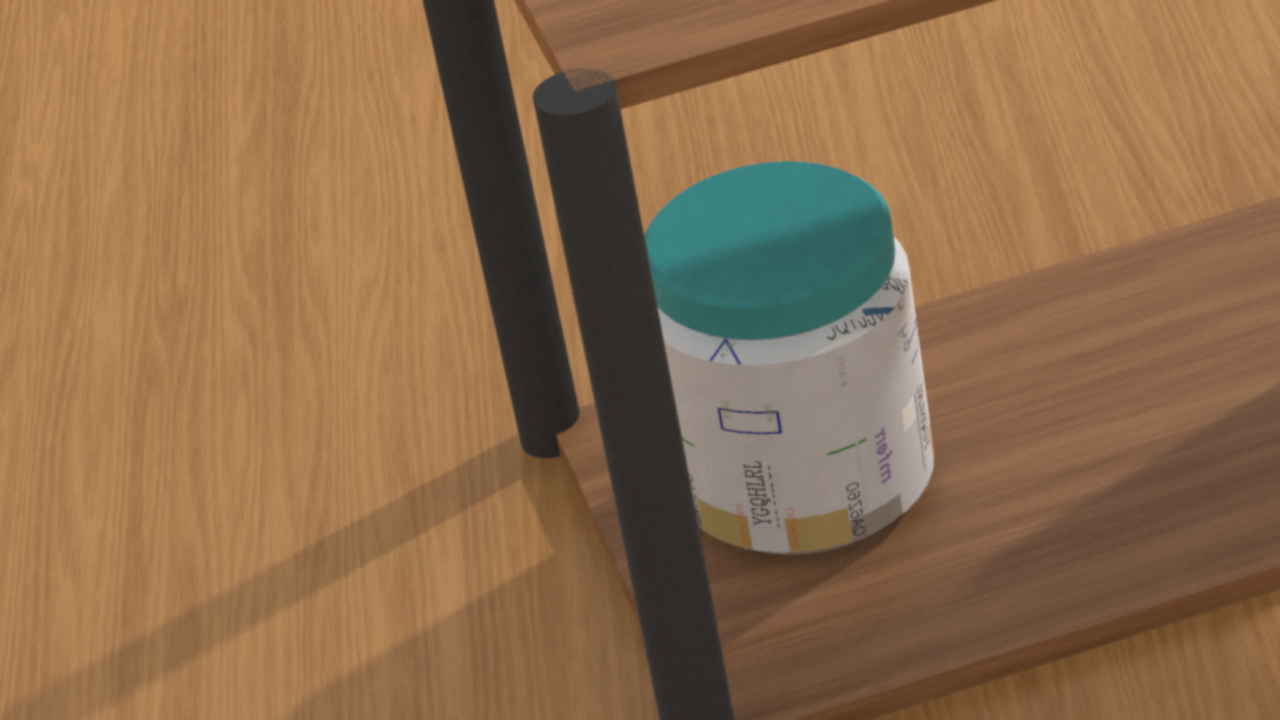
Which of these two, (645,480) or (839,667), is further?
(839,667)

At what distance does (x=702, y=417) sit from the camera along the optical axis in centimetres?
102.6

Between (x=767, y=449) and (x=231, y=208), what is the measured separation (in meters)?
0.325

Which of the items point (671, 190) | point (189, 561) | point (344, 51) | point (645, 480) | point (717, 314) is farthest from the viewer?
point (344, 51)

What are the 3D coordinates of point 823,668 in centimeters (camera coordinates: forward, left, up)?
(101.0, -5.3, -8.9)

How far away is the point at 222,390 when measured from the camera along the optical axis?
1.184m

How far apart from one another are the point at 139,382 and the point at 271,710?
0.188 metres

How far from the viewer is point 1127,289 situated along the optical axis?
113.5 centimetres

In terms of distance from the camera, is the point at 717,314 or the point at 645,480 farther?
the point at 717,314

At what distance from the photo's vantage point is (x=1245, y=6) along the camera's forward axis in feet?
4.197

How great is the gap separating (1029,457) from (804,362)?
0.344ft

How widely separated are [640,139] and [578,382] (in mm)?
146

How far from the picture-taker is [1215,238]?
115.0 cm

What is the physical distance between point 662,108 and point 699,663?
37.1 centimetres

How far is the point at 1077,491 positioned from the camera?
105.7cm

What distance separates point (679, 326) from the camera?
3.337 feet

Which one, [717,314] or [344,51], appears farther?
[344,51]

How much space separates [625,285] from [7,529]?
33.5 centimetres

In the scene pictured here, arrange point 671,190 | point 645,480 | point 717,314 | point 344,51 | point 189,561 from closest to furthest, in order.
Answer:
point 645,480
point 717,314
point 189,561
point 671,190
point 344,51

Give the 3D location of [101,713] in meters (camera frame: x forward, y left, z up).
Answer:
(1.058, 0.163, -0.107)

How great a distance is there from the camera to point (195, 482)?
45.05 inches

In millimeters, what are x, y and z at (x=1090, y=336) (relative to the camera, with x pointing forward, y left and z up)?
(1118, -145, 8)

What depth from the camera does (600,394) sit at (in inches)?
35.71
